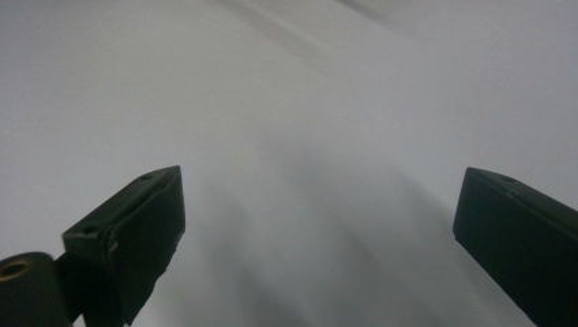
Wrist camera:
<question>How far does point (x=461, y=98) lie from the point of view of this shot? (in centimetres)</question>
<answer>The camera is 17.2 centimetres from point (x=461, y=98).</answer>
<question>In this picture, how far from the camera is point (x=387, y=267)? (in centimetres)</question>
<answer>Around 12.4 centimetres.</answer>
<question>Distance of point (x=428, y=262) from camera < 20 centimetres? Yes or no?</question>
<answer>Yes.</answer>
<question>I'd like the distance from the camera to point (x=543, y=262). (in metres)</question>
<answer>That's 0.066 metres.</answer>
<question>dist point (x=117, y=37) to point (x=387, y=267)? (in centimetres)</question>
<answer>Best guess: 22.6 centimetres.</answer>
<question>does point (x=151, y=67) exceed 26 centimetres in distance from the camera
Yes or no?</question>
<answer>No.</answer>
